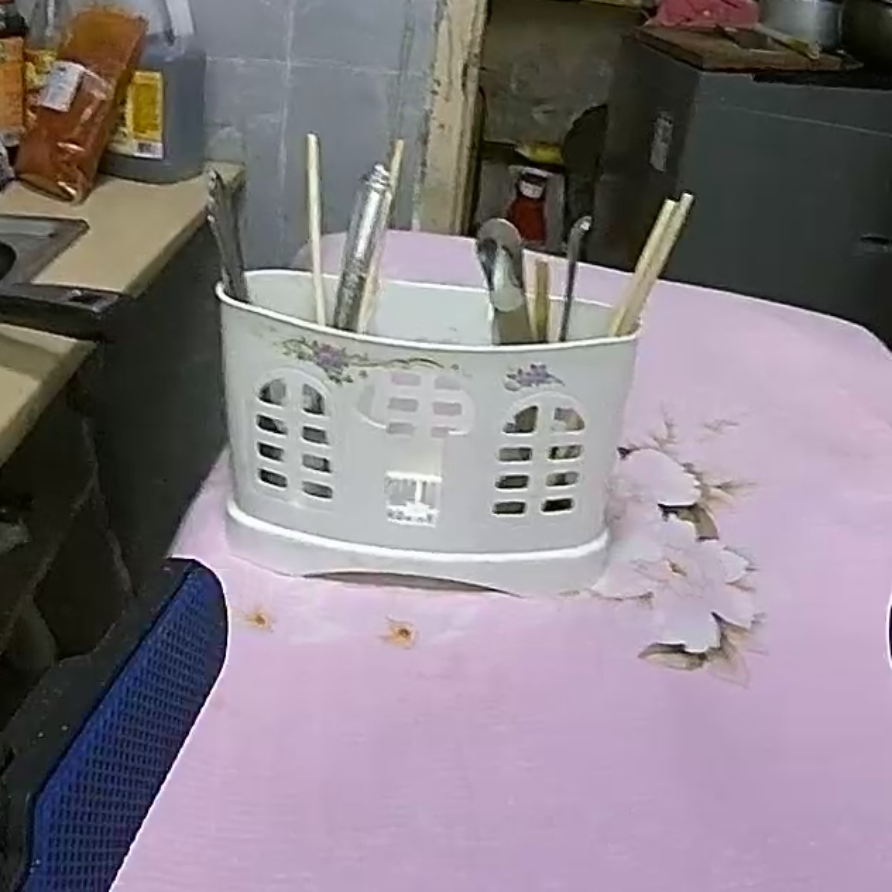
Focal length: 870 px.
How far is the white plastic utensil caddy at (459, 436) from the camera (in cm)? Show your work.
True size ≈ 17.8 cm
Edges: (226, 415), (617, 451)
Size in the image = sqrt((617 - 226)^2 + (451 - 415)^2) = 393 px
Depth = focal length * true size / size in the image = 870 * 17.8 / 393 = 39.4 cm
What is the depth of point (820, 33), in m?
1.523
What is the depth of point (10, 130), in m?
0.830
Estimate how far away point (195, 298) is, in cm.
101.1
